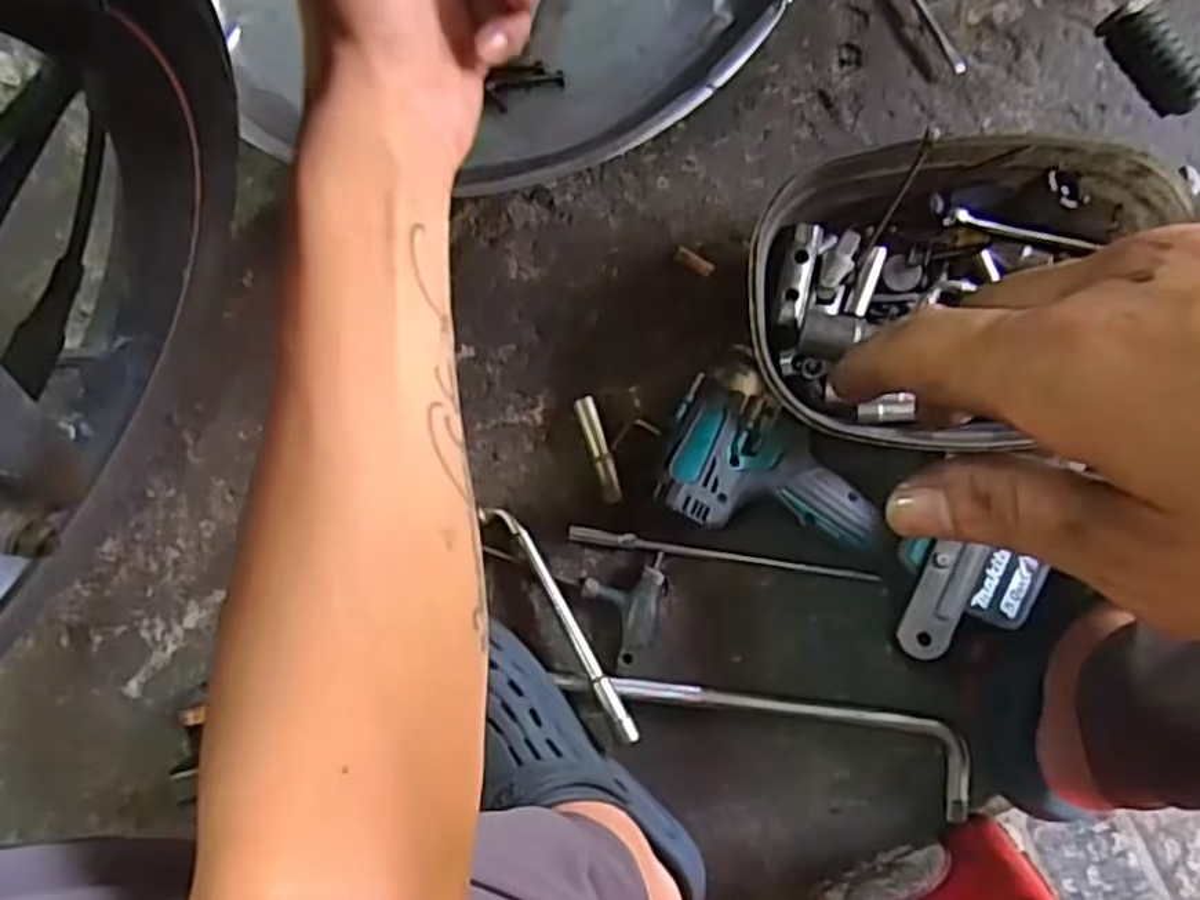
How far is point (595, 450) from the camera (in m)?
0.60
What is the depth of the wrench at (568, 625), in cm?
60.2
